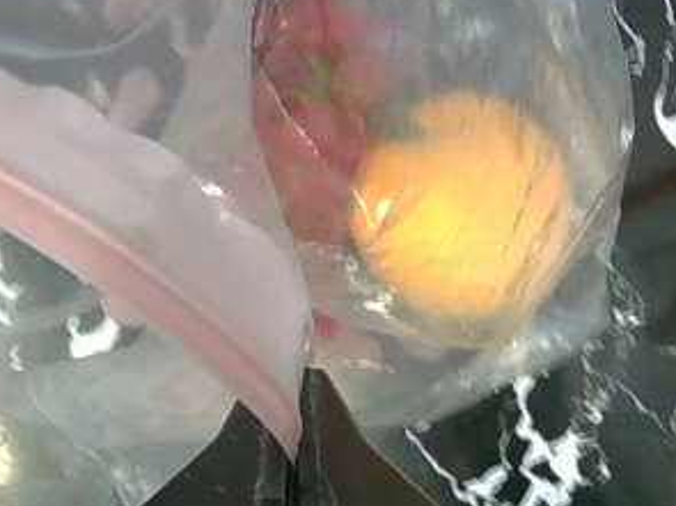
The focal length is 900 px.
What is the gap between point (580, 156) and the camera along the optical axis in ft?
1.166

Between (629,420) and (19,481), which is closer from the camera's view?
(19,481)

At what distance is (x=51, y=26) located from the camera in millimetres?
315

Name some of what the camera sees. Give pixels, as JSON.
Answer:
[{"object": "pink zipper", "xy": [19, 184]}]

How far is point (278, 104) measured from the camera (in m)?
0.332

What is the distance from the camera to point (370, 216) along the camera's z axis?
1.080 ft

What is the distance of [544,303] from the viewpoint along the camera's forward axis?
36.6 centimetres

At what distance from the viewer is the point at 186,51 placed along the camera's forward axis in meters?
0.321

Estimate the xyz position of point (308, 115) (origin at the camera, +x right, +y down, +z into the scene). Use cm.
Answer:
(-1.1, -5.1, 33.4)

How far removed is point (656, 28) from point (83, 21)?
0.225 m

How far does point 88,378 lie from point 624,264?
0.232 meters

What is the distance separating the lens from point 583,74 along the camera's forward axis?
0.356 meters

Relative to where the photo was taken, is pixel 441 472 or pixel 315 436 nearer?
pixel 315 436

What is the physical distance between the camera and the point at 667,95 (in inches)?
14.79

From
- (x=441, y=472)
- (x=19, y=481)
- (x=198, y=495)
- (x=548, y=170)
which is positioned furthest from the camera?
(x=441, y=472)

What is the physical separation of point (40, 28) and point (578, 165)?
20.8 centimetres

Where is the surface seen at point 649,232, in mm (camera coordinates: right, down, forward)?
(133, -9, 388)

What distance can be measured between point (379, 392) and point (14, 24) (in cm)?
20.2
